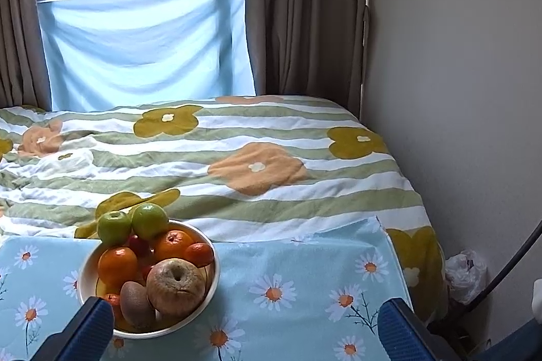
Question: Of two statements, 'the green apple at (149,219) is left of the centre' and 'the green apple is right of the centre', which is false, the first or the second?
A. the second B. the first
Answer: A. the second

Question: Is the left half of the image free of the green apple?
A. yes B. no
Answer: B. no

